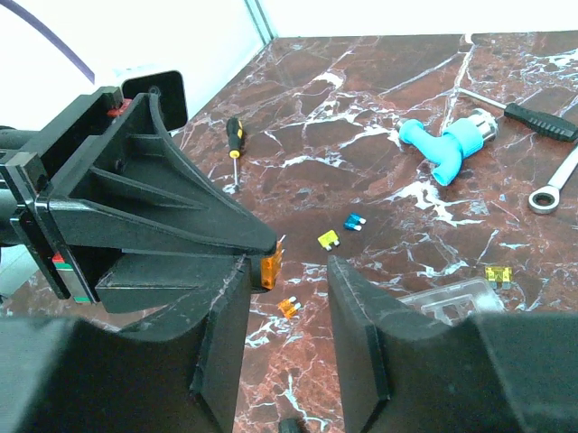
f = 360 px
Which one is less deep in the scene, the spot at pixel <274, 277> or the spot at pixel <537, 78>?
the spot at pixel <274, 277>
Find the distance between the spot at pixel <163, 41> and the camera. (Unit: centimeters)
64.3 cm
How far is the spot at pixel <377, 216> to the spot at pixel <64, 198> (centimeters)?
29.8 cm
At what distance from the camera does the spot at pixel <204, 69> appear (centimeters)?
71.1 cm
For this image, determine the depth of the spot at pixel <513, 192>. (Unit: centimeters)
32.6 cm
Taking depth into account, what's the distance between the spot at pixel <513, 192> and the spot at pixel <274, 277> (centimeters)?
28.0 cm
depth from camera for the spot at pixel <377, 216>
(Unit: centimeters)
36.9 cm
